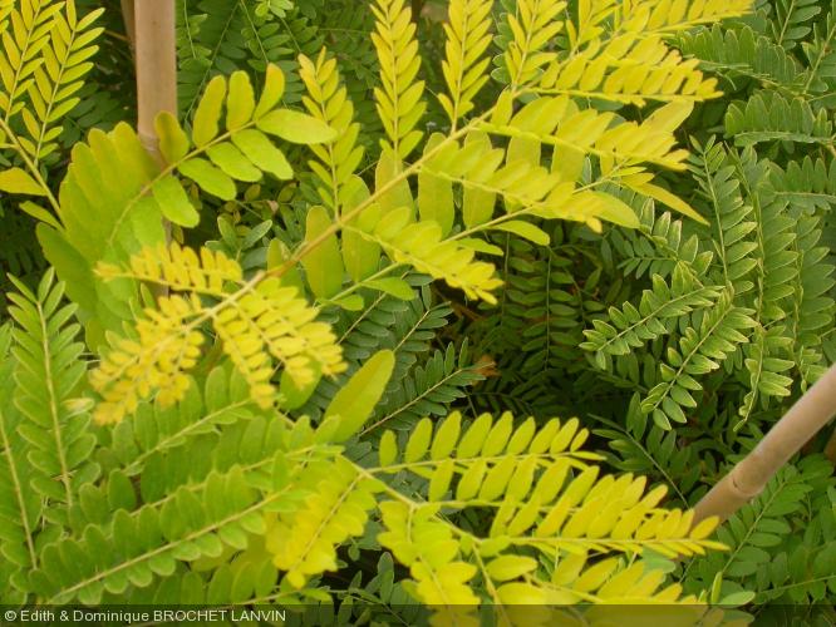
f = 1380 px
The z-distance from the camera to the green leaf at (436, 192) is 0.478 m.
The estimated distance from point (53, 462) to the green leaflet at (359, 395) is 0.100 m.
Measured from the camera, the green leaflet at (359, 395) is 0.457 m away.
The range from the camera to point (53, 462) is 0.435 m.
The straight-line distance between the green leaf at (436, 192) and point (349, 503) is 0.118 m.
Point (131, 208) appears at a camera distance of 0.464 m.
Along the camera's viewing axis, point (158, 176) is 0.467 m out.
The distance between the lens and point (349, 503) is 0.421 m.
